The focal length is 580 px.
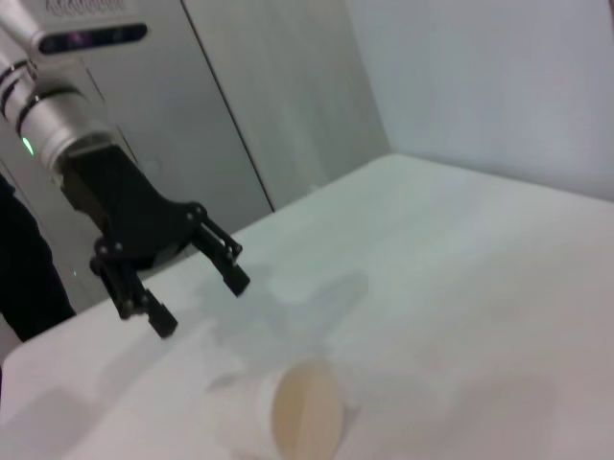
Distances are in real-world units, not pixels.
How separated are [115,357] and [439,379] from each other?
0.352m

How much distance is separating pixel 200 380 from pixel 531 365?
284 millimetres

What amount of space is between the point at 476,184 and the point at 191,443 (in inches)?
17.34

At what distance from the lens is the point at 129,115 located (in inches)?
66.06

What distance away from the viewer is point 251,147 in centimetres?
181.2

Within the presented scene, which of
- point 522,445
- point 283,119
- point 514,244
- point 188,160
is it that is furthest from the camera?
point 188,160

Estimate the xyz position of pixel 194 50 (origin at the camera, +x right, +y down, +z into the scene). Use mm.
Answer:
(-345, -525, 1690)

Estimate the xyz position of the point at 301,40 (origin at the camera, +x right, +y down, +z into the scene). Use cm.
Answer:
(-2.6, -42.8, 130.7)

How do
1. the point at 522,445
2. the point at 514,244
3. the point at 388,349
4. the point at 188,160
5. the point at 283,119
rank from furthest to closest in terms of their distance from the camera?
the point at 188,160 → the point at 283,119 → the point at 514,244 → the point at 388,349 → the point at 522,445

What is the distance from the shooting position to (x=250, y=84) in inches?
62.84

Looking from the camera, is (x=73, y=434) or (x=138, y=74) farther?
(x=138, y=74)

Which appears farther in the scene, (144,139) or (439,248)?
(144,139)

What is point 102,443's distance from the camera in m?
0.497

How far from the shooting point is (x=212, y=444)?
45.1 cm

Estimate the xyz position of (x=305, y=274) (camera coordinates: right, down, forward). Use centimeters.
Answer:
(-0.9, 4.8, 64.0)

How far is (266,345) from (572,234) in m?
0.304

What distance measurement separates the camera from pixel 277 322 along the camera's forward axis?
1.881 ft

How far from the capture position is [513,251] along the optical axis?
1.809ft

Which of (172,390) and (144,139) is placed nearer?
(172,390)

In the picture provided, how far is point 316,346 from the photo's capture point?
0.518 m

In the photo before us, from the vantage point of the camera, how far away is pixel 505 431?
37.6 cm

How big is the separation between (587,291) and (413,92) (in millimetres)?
386

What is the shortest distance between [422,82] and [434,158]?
0.381 ft
